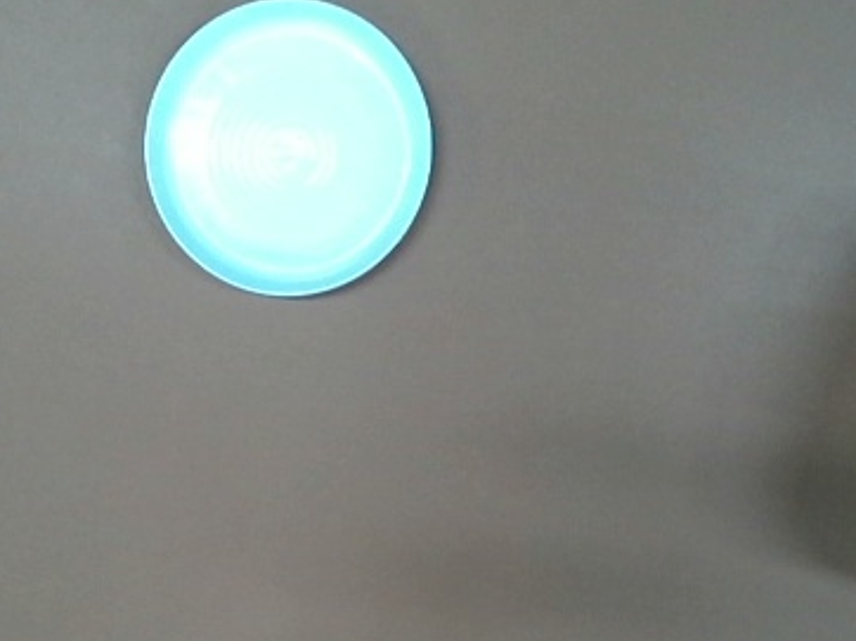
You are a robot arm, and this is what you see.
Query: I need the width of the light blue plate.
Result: 185 millimeters
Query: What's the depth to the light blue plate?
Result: 595 millimeters
